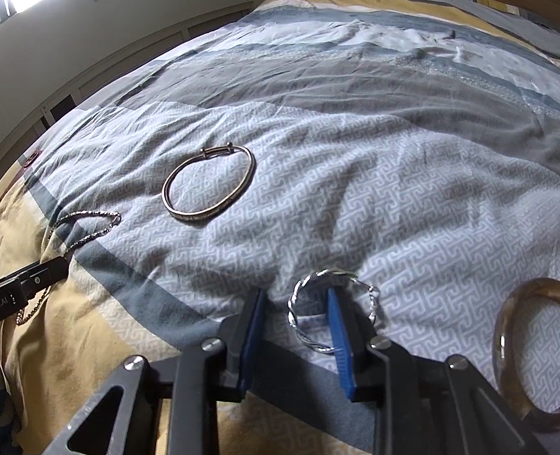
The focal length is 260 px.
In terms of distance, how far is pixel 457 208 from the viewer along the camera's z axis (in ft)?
0.393

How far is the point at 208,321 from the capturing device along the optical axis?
11.1 centimetres

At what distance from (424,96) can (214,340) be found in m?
0.258

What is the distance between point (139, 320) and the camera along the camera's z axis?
0.383 feet

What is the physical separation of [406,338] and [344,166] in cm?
10.4

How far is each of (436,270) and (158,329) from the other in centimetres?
13.4

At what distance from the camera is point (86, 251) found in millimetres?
154

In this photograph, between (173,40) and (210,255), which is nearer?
(210,255)

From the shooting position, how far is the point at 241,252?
5.10 inches

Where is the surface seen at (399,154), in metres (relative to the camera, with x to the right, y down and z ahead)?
(0.077, -0.047, 0.153)

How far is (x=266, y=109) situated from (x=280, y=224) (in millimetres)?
138

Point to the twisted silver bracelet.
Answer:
(300,322)

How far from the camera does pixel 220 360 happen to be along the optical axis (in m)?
0.074

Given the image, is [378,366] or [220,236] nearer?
[378,366]

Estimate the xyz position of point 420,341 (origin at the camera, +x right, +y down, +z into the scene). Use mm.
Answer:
(54, 45, 85)

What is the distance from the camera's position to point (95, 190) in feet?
0.633

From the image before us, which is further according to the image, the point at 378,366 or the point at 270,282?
the point at 270,282

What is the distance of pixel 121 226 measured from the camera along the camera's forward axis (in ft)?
0.528

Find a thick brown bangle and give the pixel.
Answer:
[546,352]

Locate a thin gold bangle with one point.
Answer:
[208, 184]
